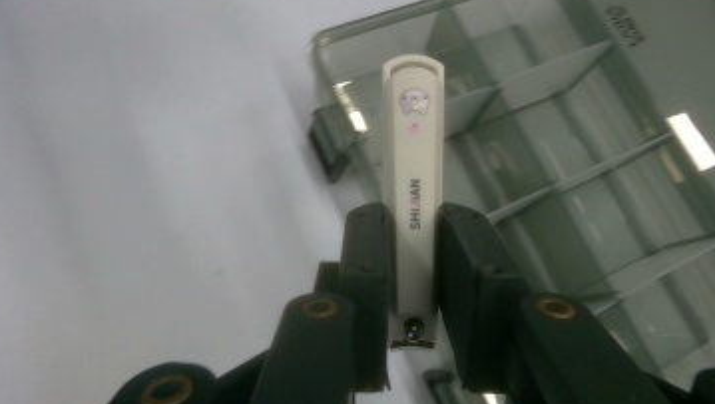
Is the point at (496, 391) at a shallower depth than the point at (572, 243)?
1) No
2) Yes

2

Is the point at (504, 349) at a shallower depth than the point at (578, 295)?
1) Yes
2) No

1

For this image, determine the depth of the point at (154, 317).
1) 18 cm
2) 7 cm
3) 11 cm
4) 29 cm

1

